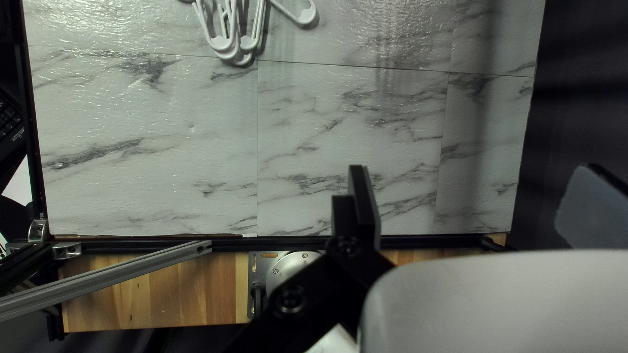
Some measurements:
Estimate how far from the lens the spot at (x=62, y=46) is. Report lengths in cm. Just the number.
50

Estimate how far from the lens the spot at (x=606, y=142) is. Report lengths in cm. Just the number.
60

Out of the spot at (x=477, y=324) and the spot at (x=233, y=317), which one is the farther away?
spot at (x=233, y=317)

i need the depth for the spot at (x=5, y=57)
Report lengths in cm. Just the number.
63

distance from the spot at (x=233, y=317) to the spot at (x=313, y=128)? Report lengths in cm. Just the number.
35

depth of the spot at (x=313, y=128)
Report lengths in cm. Just the number.
58

Give me the depth of the spot at (x=210, y=200). Report lengths in cm. Just the number.
57

